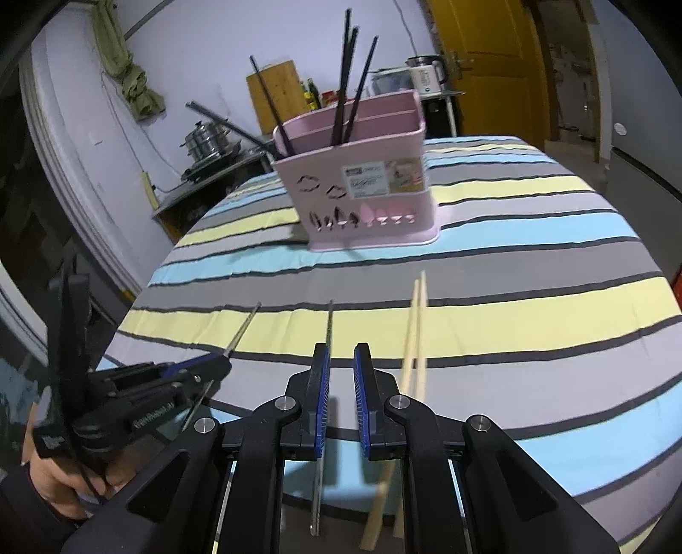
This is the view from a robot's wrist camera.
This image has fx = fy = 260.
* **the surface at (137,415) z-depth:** 10 cm
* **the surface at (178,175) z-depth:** 143 cm
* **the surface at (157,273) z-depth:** 40 cm
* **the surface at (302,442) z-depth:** 6 cm
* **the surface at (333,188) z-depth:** 23 cm
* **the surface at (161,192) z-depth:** 124 cm
